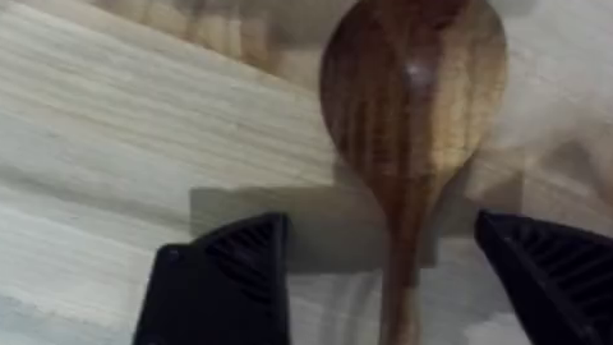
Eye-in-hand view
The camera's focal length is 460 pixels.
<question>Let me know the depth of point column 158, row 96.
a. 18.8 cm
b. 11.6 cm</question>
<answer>a</answer>
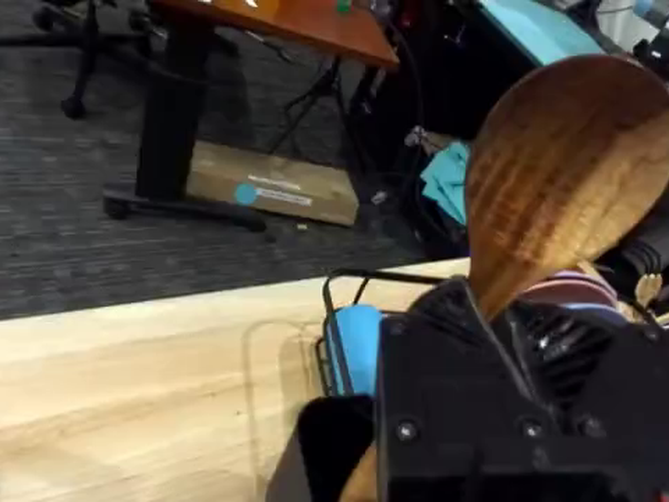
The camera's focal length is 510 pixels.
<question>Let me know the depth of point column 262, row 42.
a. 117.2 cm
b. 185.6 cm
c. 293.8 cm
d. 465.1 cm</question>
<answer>c</answer>
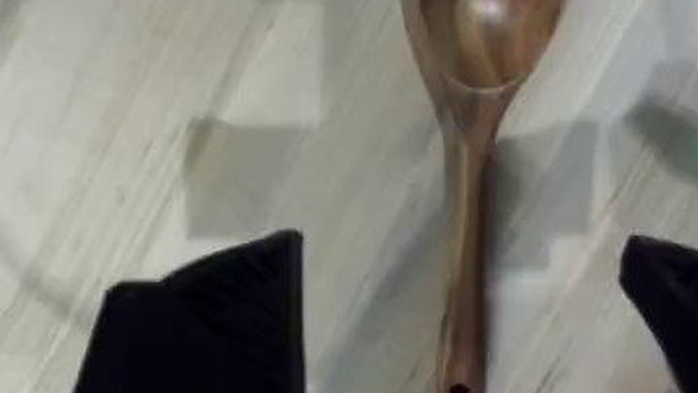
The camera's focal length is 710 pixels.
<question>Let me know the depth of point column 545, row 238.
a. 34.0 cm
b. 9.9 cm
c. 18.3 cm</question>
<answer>a</answer>
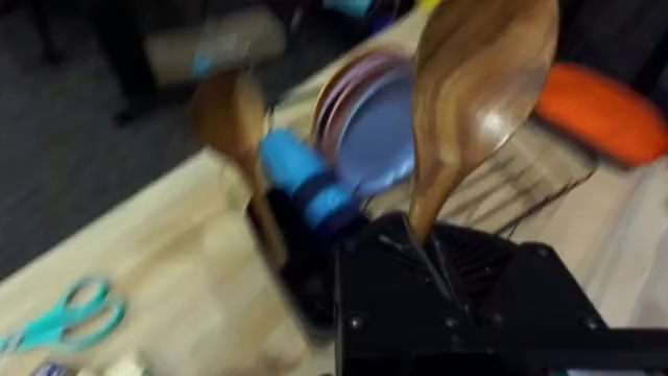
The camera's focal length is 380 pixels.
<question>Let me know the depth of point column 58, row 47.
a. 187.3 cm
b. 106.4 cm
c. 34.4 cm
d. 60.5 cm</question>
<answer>a</answer>
